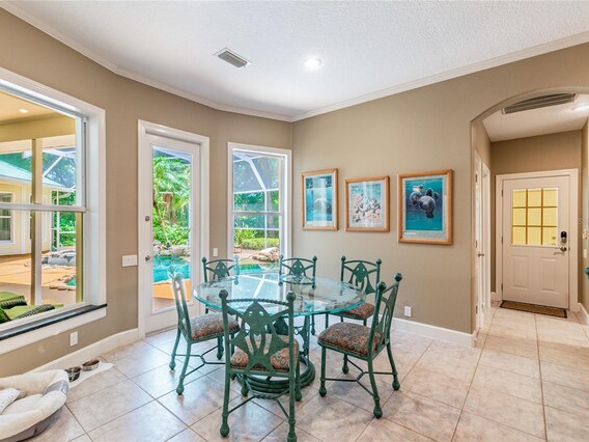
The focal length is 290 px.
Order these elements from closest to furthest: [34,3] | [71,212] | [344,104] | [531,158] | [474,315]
[34,3], [71,212], [474,315], [344,104], [531,158]

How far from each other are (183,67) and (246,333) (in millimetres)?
2752

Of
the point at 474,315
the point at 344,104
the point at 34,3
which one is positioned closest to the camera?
the point at 34,3

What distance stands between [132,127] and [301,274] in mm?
2541

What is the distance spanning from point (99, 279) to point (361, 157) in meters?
3.39

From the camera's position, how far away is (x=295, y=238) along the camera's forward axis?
4.63m

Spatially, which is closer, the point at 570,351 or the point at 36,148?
the point at 36,148

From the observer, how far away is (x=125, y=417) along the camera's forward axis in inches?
75.8

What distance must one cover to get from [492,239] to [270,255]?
392cm

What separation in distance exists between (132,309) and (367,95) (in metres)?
3.86

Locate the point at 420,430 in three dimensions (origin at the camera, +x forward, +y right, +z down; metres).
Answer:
(1.89, 0.81, 1.35)

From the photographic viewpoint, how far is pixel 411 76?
332 cm

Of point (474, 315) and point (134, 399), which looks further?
point (474, 315)

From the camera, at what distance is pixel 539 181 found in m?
4.78

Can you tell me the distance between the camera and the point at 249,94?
3.71 metres

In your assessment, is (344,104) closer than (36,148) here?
No

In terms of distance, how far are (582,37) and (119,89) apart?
4.35 metres

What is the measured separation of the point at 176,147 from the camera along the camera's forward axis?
3.55 meters

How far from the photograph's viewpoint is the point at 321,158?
432 centimetres

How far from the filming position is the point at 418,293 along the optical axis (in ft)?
11.4

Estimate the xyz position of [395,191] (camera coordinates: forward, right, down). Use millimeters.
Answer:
(3641, 1254, -369)

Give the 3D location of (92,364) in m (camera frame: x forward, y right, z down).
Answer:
(2.51, -1.82, 1.29)

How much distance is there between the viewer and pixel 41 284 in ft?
8.11
